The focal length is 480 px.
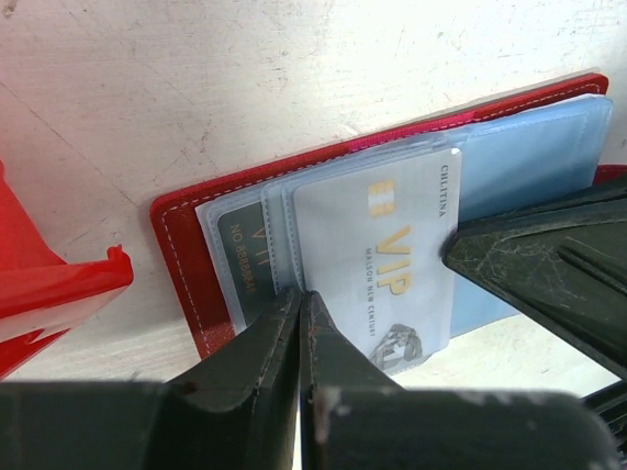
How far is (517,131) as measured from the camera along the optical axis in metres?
0.155

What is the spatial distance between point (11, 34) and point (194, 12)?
0.120 ft

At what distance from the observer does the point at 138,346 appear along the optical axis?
0.147 m

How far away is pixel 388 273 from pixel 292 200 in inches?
1.91

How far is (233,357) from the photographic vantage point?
0.089m

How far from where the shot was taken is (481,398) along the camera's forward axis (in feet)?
0.105

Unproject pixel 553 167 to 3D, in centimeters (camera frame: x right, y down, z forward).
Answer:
(8.6, -2.4, 16.9)

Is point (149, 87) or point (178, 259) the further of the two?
point (178, 259)

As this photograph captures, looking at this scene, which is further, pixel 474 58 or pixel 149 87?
pixel 474 58

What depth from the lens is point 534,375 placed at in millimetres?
282

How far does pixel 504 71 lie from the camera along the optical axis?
150 millimetres

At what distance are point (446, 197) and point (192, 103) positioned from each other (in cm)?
8.6

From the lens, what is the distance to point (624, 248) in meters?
0.147

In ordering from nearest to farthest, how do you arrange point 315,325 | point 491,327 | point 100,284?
point 100,284
point 315,325
point 491,327

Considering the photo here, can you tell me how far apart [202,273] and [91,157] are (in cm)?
4.4

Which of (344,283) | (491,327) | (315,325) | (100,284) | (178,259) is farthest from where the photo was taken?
(491,327)

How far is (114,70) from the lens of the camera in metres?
0.105

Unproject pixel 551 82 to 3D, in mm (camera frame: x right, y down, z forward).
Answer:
(81, -52, 161)

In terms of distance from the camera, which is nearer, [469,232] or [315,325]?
[315,325]

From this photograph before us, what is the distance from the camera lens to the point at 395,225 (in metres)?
0.153

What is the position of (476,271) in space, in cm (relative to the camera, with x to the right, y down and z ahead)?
(5.4, 1.2, 15.8)

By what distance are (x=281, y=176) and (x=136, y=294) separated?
5.4cm
